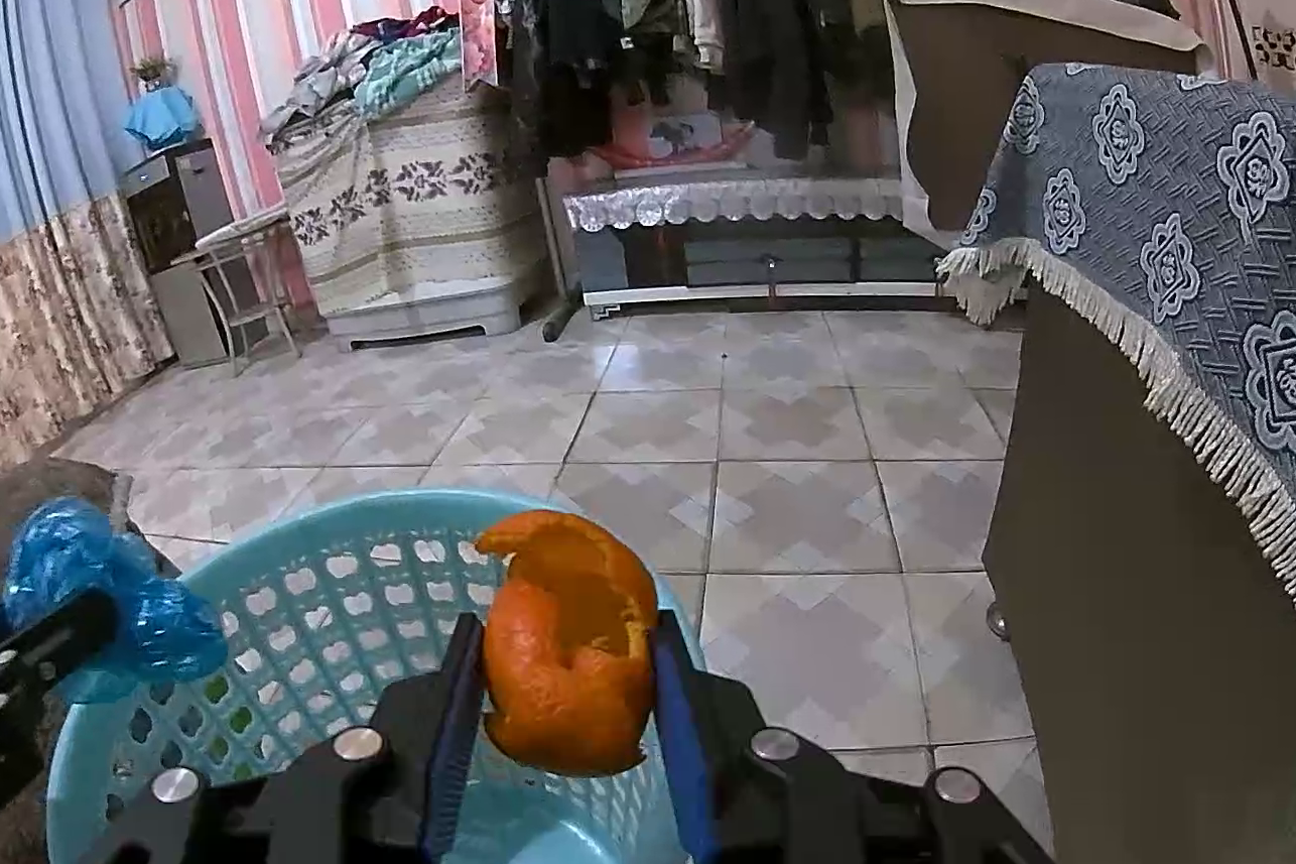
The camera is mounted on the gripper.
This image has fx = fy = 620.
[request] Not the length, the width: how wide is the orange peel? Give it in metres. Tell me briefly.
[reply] Maybe 0.029 metres.
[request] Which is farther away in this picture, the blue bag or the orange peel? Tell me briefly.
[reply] I think the blue bag.
